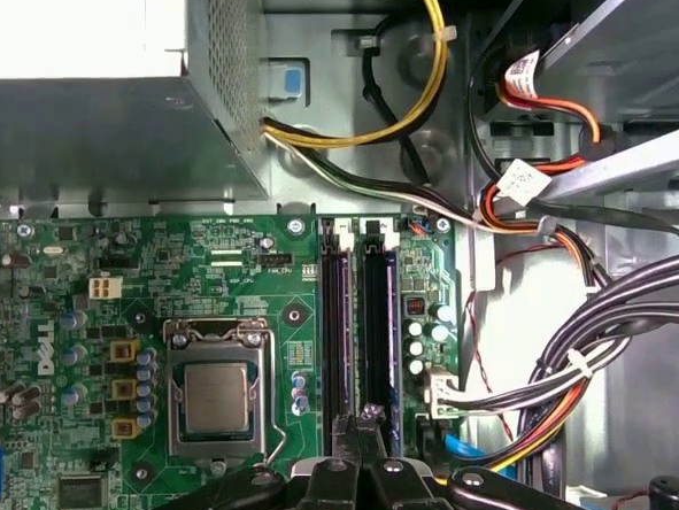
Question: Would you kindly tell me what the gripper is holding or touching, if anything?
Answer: The gripper's tips are at the lower end of the memory slots, but it isn't clear whether they are gripping anything.

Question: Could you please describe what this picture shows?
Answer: It shows the inside of an opened desktop computer, with a circuit board, a metal box and bundles of cables, and a dark gripper reaching in from the bottom edge.

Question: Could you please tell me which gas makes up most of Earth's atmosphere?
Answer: Nitrogen makes up most of Earth's atmosphere.

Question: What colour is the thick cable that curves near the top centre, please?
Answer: The most noticeable cable there is yellow.

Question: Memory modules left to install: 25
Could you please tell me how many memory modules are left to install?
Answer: 25 memory modules

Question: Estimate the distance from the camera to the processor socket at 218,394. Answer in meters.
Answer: 0.214 metres.

